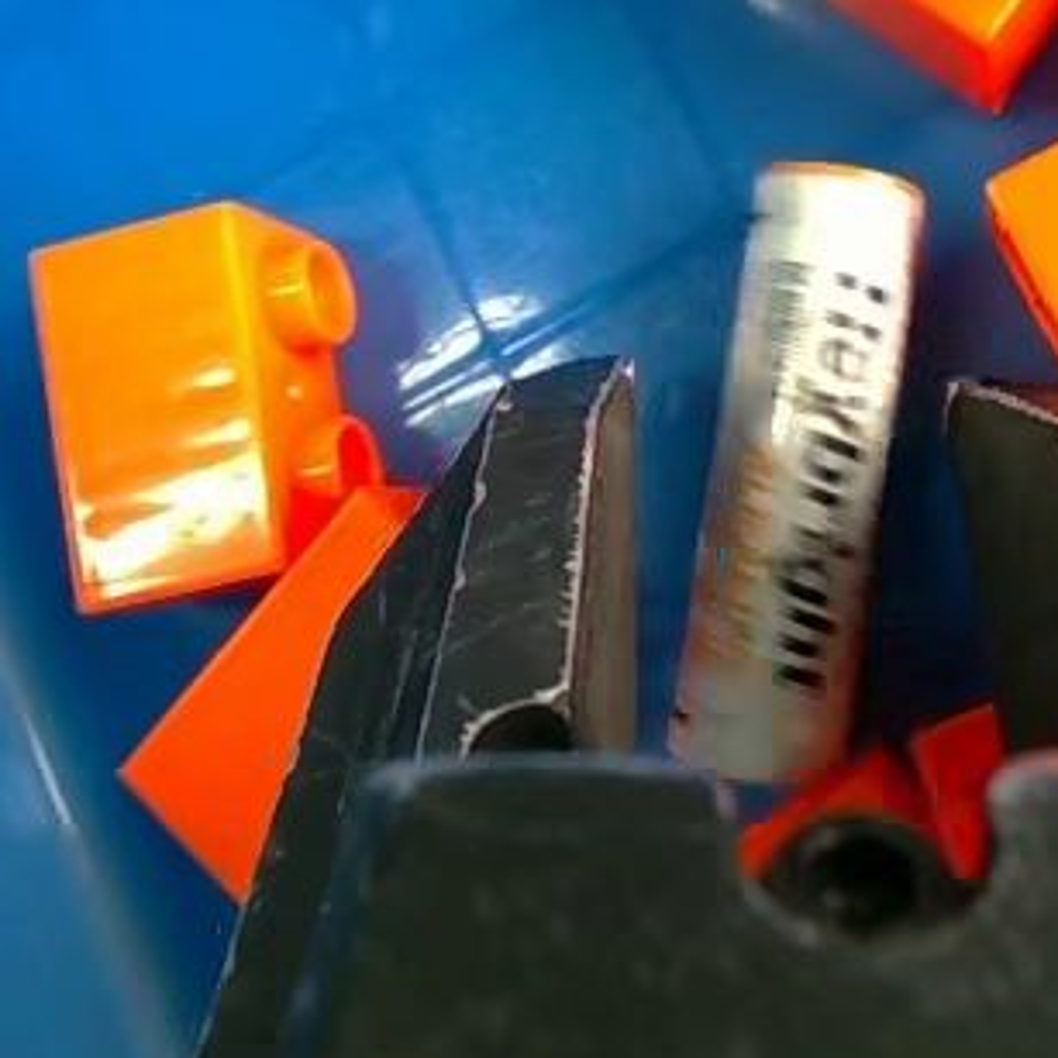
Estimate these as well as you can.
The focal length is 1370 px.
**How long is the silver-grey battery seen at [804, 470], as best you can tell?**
1.8 inches

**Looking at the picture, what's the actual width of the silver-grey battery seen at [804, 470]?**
0.5 inches

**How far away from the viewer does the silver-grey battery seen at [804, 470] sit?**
3.9 inches

